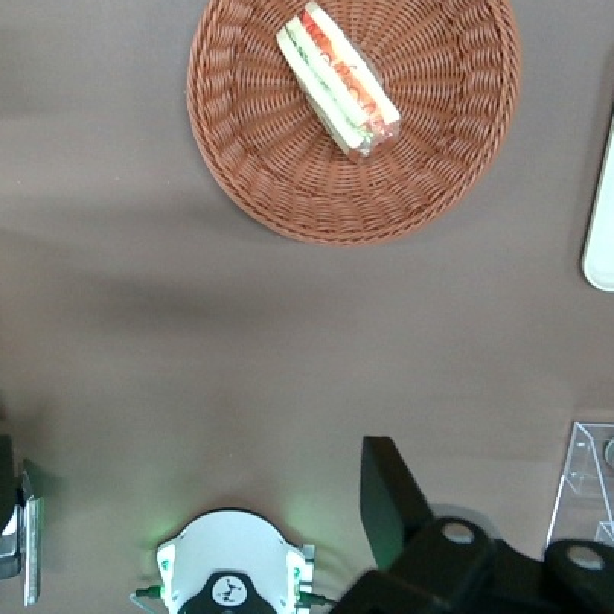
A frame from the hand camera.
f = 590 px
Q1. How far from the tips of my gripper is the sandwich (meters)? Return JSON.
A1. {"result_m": 0.390}

